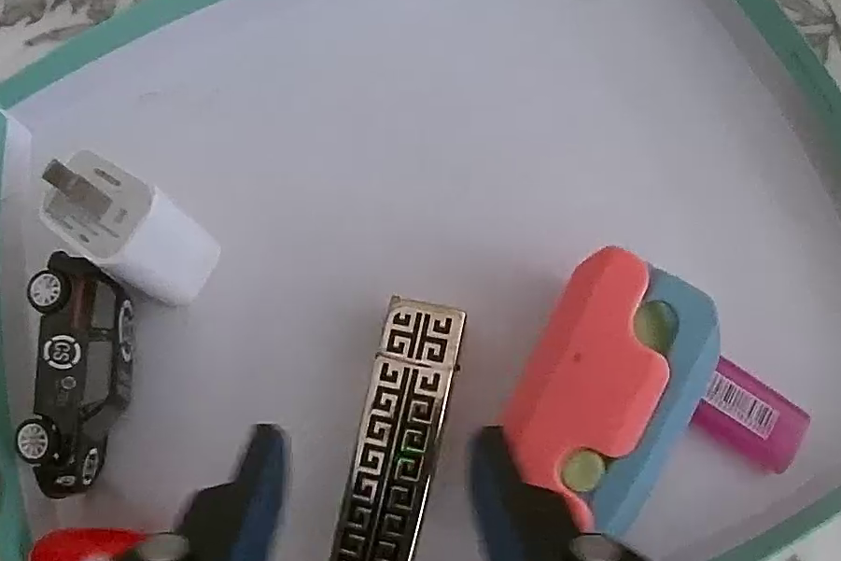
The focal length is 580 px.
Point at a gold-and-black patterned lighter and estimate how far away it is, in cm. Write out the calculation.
Location: (396, 454)
Opposite edges: (355, 446), (435, 464)
Size in pixels = √((435 - 355)² + (464 - 446)²) = 82 px
Actual size ≈ 2.0 cm
Depth = focal length · actual size / size in pixels = 580 · 2.0 / 82 = 14.1 cm
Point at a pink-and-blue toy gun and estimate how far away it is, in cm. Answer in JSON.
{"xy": [615, 379], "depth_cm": 11.9}
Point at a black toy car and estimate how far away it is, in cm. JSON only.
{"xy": [78, 374], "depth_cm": 14.5}
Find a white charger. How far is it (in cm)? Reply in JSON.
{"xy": [139, 230], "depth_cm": 13.8}
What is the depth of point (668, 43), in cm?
17.4
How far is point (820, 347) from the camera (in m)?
0.137
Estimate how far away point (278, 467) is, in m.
0.111
